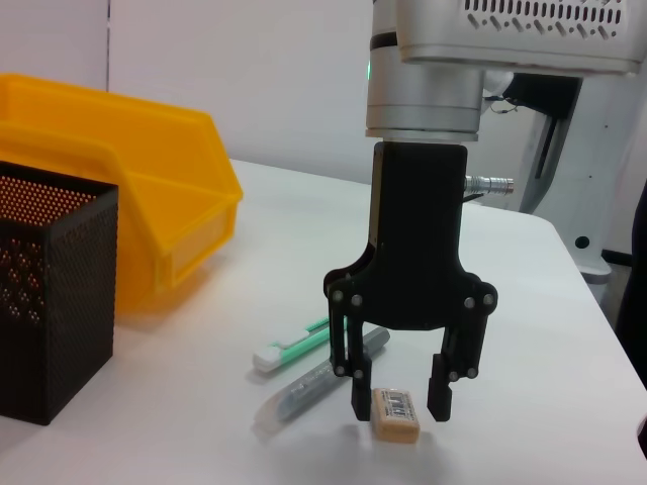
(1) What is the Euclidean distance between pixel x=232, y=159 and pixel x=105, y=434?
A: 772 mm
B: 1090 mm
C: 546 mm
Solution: C
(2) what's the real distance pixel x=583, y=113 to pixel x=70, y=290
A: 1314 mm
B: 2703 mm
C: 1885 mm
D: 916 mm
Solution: C
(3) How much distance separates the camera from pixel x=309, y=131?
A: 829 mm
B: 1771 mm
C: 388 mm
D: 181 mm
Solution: A
